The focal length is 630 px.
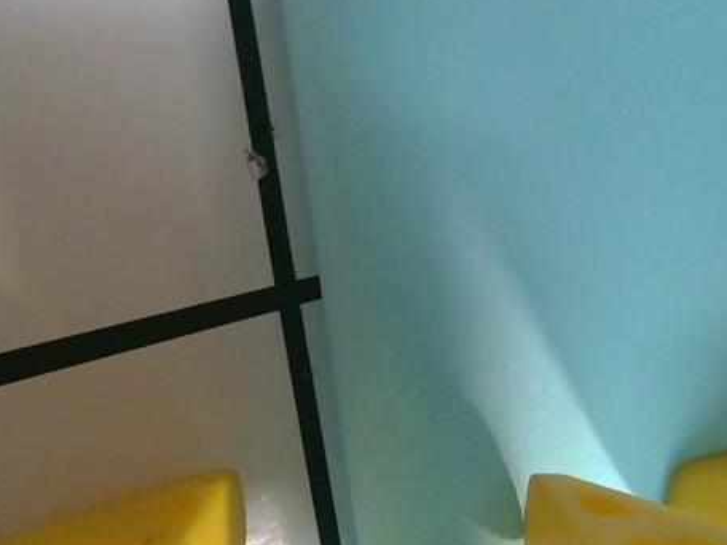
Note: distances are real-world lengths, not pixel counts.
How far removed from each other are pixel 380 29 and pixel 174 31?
0.096ft

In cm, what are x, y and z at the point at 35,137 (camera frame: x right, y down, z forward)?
(-4.1, -1.7, 8.0)

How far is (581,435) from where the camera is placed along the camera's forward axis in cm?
10.5

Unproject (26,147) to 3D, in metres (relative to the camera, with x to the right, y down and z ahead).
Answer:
(-0.042, -0.016, 0.079)

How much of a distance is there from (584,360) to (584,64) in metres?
0.047

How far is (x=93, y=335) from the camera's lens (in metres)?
0.085

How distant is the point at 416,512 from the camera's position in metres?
0.099

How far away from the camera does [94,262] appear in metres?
0.084

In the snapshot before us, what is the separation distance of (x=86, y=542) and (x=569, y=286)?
76mm

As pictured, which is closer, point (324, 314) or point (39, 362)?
point (39, 362)

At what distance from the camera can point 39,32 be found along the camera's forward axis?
0.261ft

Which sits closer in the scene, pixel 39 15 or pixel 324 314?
pixel 39 15

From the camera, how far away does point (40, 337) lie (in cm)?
8.1

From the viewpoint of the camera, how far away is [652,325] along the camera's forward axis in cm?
10.7

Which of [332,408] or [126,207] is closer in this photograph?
[126,207]

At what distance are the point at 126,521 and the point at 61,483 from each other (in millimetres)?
13

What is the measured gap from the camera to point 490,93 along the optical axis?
92mm

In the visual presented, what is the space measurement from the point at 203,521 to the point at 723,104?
0.105 meters

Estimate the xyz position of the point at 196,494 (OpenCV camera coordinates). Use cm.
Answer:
(-2.2, 2.9, 8.2)

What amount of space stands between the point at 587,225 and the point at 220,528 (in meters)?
0.071

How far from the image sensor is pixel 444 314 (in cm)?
9.4
